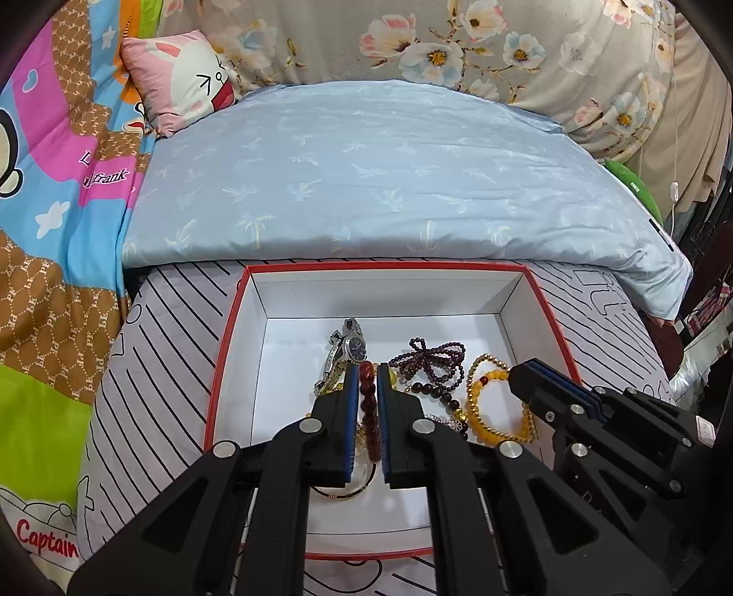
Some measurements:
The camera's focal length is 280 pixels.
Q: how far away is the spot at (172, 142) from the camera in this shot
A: I'd say 45.0 centimeters.
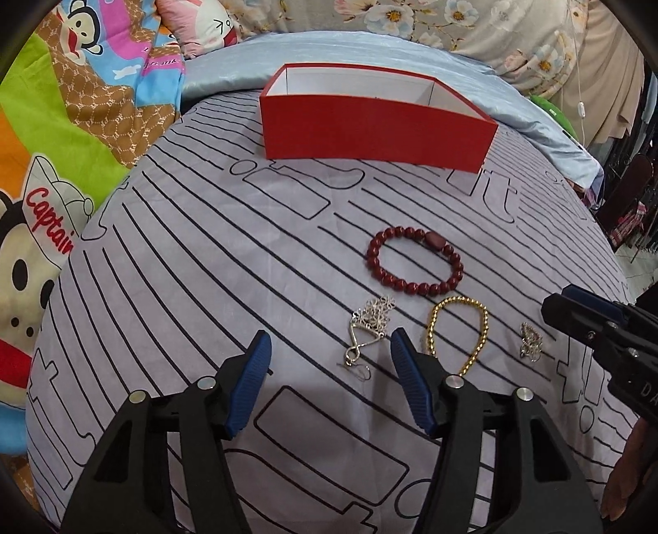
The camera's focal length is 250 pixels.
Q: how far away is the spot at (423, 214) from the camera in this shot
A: I'd say 18.8 centimeters.
